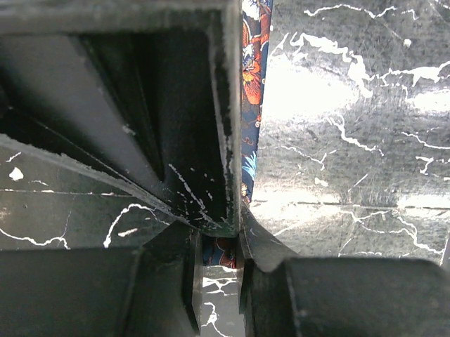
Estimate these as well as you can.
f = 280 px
How much approach distance remains between the fingertips and the fabric at pixel (256, 10) in meters?
0.051 m

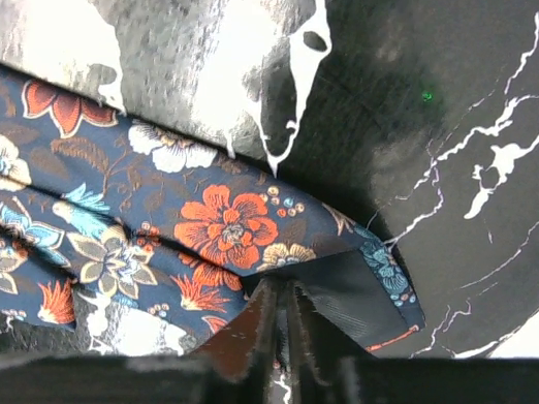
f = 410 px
How much approach distance remains between the fingertips and the fabric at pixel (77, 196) in meters?
0.014 m

